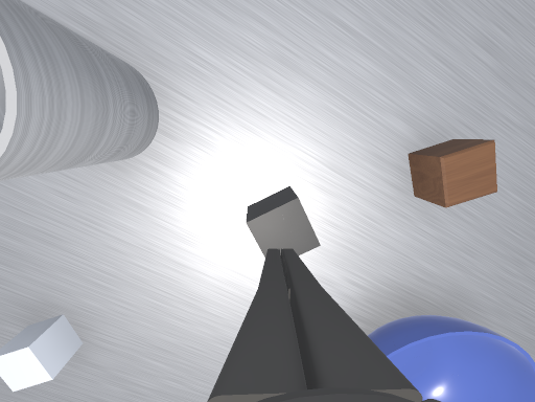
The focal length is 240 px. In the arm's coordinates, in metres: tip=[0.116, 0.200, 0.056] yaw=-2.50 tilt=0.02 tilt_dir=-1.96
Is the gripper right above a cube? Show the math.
Cube: at (281, 223)
Where the gripper would land: (273, 230)
Error right in the image ≈ 0.006 m
Error up in the image ≈ 0.004 m
Image right, in the arm's axes = (cos(yaw), sin(yaw)) = (cos(-2.50), sin(-2.50)) = (-0.801, -0.598)
Image up, in the arm's axes = (-sin(yaw), cos(yaw)) = (0.598, -0.801)
Move = error right · image right + error up · image up = 0.006 · (-0.801, -0.598) + 0.004 · (0.598, -0.801) = (-0.002, -0.007) m
Target = tip + move = (0.116, 0.200) + (-0.002, -0.007) = (0.114, 0.193) m
Length of the move = √((-0.002)² + (-0.007)²) = 0.007 m
Lined up (within 0.02 m)? 0.007 < 0.02, so yes
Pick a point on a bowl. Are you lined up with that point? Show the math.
Bowl: at (457, 360)
Where the gripper would land: (273, 230)
Error right in the image ≈ 0.189 m
Error up in the image ≈ -0.153 m
Image right, in the arm's axes = (cos(yaw), sin(yaw)) = (cos(-2.50), sin(-2.50)) = (-0.801, -0.598)
Image up, in the arm's axes = (-sin(yaw), cos(yaw)) = (0.598, -0.801)
Move = error right · image right + error up · image up = 0.189 · (-0.801, -0.598) + (-0.153) · (0.598, -0.801) = (-0.243, 0.010) m
Target = tip + move = (0.116, 0.200) + (-0.243, 0.010) = (-0.127, 0.210) m
Length of the move = √((-0.243)² + 0.010²) = 0.243 m
Lined up (within 0.02 m)? 0.243 ≥ 0.02, so no
